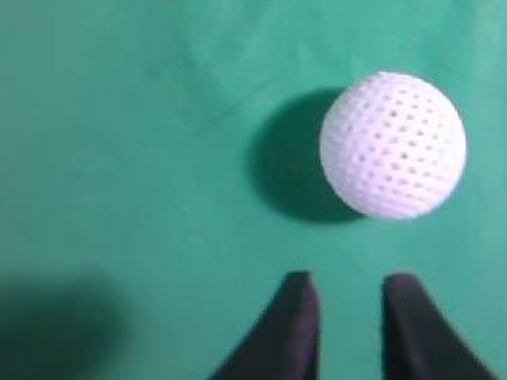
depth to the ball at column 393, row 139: 17.6 cm
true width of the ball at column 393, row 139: 4.0 cm
